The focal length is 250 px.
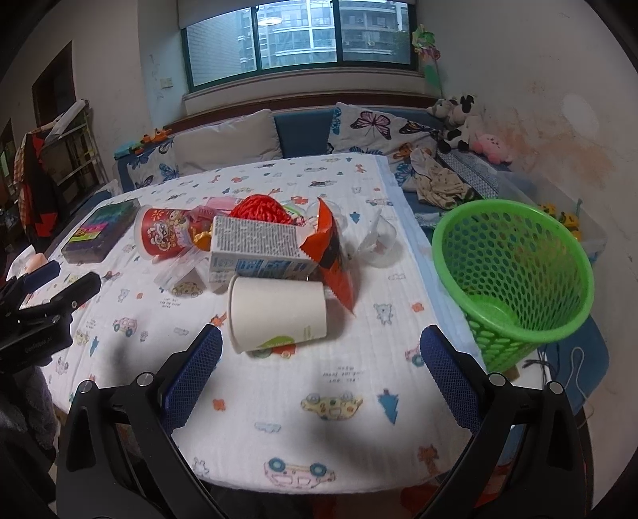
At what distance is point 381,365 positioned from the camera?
0.204 meters

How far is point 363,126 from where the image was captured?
3.660 feet

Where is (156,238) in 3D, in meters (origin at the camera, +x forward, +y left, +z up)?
(0.308, 0.246, 0.028)

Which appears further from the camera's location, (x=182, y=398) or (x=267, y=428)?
(x=267, y=428)

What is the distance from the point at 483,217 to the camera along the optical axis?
0.353m

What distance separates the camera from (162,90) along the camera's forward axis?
4.057 ft

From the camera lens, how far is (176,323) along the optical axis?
25.2cm

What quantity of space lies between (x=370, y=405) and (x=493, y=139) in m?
1.273

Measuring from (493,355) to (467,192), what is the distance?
36.71 inches

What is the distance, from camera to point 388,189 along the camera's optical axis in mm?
461

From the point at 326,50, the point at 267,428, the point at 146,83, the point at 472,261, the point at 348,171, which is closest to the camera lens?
the point at 267,428

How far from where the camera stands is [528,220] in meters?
0.312

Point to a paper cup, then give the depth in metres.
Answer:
(278, 313), 0.197 metres

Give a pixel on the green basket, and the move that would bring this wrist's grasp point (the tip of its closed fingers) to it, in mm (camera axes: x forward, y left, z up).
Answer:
[514,275], offset (251, -387, 1)

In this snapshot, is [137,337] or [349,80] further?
[349,80]

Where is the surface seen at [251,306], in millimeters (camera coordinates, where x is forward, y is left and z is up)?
(195, 57, -40)

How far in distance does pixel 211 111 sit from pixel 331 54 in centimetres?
110.6

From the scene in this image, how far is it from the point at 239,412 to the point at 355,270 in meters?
0.207

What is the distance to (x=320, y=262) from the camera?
0.709 ft

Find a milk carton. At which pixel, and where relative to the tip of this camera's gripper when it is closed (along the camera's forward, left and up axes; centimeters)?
[255, 249], offset (8.5, 5.9, 4.4)
